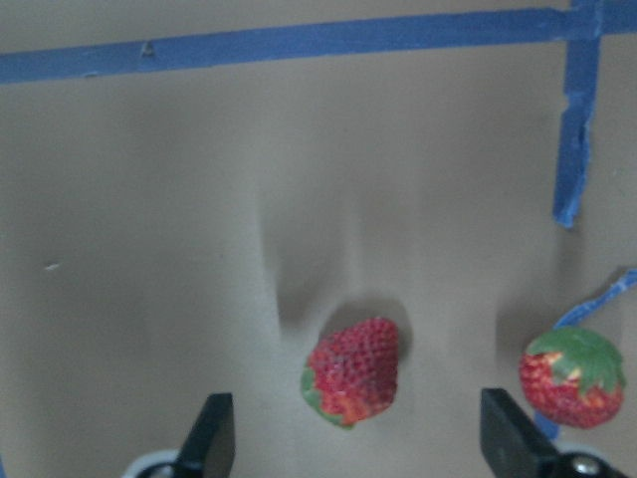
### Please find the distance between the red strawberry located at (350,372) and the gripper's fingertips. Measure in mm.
21 mm

